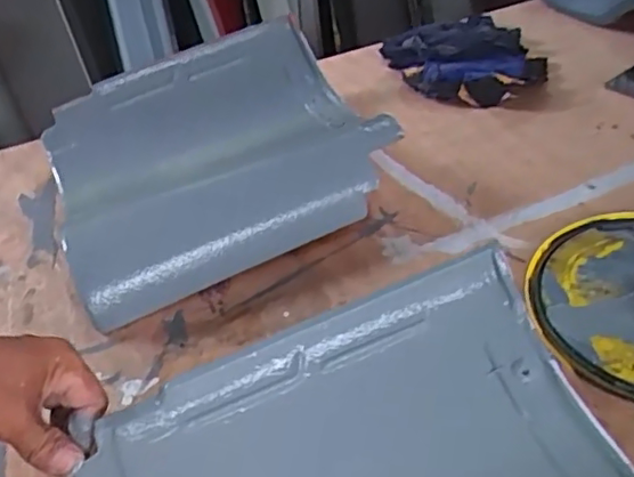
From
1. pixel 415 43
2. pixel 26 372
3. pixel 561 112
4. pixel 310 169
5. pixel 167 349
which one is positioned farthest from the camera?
pixel 415 43

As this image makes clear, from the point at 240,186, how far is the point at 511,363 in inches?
12.18

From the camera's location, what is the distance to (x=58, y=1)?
187.1cm

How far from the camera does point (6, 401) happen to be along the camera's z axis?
406 mm

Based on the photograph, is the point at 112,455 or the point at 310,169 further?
the point at 310,169

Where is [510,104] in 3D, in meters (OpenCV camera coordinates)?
(0.213, -0.148, 0.739)

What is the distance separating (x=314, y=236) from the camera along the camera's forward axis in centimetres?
60.6

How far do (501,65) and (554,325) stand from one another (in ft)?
1.270

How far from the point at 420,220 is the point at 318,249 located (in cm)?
9.8

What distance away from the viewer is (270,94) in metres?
0.730

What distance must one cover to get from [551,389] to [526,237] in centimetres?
17.8

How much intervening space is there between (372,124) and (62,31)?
1579 mm

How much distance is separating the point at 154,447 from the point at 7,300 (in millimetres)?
258

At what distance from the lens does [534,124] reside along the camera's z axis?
0.721m

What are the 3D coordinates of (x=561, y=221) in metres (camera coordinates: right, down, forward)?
(0.217, -0.015, 0.593)

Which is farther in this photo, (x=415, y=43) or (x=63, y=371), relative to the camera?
(x=415, y=43)

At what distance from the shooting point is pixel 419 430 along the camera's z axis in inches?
16.98

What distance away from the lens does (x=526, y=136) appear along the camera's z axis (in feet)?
2.333

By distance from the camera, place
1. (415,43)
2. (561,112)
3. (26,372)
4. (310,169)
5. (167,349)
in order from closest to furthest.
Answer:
1. (26,372)
2. (167,349)
3. (310,169)
4. (561,112)
5. (415,43)

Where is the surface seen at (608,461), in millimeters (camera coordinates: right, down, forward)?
(175, 134, 400)

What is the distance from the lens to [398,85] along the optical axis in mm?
797

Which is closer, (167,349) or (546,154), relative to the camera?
(167,349)

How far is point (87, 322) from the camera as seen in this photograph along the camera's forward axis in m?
0.563
